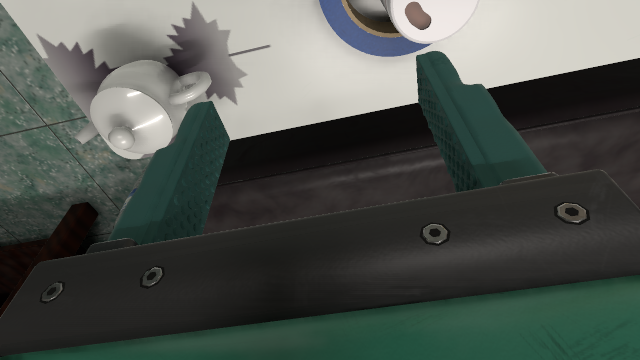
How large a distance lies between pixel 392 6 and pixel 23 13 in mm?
284

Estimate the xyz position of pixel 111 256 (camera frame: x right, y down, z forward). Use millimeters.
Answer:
(-42, 15, 73)

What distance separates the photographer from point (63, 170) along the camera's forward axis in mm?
1036

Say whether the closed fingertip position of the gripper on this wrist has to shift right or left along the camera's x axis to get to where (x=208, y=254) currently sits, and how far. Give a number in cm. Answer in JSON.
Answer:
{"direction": "left", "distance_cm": 1.9}

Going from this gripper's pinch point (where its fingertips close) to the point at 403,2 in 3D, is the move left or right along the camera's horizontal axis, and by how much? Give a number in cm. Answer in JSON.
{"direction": "right", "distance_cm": 4.8}

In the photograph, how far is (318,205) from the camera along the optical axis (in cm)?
53.7

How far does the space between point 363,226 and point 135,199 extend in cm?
7.6

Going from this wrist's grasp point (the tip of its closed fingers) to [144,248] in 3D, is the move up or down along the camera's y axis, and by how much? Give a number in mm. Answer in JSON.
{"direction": "down", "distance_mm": 46}

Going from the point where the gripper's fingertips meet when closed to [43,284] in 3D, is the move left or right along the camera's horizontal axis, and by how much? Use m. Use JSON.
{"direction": "left", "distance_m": 0.052}

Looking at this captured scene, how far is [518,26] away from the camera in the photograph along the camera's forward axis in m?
0.297

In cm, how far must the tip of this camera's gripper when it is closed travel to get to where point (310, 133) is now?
40.2

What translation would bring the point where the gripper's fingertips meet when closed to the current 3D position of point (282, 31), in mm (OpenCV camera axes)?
(-28, -87, 148)

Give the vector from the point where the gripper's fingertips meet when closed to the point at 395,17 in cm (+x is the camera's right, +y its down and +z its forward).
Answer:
(4.4, -6.0, 5.9)

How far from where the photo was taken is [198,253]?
0.069 metres

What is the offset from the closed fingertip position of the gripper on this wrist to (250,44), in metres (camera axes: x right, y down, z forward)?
(-0.056, -0.079, 0.154)

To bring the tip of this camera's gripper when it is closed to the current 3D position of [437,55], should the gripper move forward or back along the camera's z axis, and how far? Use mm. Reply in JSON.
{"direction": "back", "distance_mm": 18}

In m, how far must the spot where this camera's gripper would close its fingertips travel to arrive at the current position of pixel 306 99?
0.194

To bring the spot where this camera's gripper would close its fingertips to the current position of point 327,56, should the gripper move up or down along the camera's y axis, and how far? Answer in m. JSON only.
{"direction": "up", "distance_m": 0.072}

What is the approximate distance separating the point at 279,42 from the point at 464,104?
0.756 ft

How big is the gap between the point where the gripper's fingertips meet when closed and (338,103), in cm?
19.7
